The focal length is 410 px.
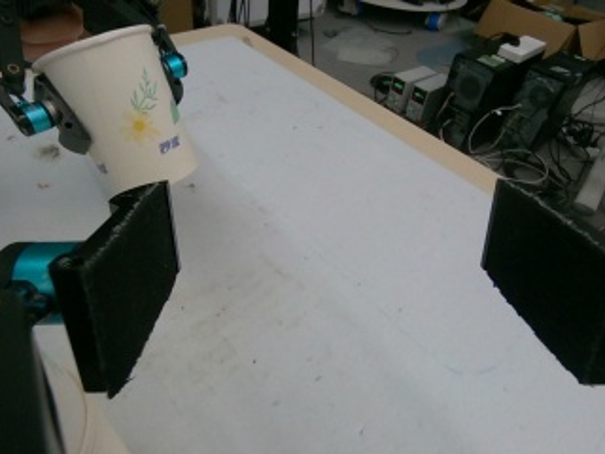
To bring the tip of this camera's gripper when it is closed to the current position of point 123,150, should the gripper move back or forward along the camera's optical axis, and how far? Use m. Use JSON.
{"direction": "forward", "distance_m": 0.106}

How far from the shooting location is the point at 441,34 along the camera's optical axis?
8.764ft

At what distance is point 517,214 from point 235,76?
0.538m

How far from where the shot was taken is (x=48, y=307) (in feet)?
0.245

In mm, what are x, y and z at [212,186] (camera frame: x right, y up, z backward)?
(-88, 40, -403)

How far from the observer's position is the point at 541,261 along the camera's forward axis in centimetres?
8.8

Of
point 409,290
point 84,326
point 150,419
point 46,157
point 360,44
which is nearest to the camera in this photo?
point 84,326

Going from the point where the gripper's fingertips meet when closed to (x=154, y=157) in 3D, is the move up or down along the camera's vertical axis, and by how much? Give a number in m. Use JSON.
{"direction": "up", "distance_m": 0.044}

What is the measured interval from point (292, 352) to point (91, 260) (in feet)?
0.770

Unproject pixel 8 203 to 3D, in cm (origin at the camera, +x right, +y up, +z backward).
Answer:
(-26.4, 2.1, -36.3)

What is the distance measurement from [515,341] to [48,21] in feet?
1.227

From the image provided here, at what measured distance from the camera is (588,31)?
1.993 meters

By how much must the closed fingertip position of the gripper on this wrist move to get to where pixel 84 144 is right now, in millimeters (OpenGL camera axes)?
(-126, 51, -108)

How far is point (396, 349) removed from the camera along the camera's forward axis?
29.6 centimetres

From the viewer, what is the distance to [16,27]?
0.203 metres

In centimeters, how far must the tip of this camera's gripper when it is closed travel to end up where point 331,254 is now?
24.4

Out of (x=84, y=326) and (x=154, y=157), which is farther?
(x=154, y=157)

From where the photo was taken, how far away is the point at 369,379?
279 mm

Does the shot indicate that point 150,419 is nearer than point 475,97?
Yes

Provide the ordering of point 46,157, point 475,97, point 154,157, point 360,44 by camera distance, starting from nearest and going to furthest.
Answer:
1. point 154,157
2. point 46,157
3. point 475,97
4. point 360,44

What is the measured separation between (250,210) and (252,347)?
0.454ft

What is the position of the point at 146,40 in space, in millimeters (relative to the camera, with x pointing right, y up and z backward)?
(-80, 96, -209)

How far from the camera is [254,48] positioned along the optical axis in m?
0.692

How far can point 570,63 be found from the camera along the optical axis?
60.74 inches

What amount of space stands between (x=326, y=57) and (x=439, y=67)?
64.9 cm

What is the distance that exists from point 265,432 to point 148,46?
22.9 cm

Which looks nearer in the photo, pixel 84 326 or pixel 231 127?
pixel 84 326
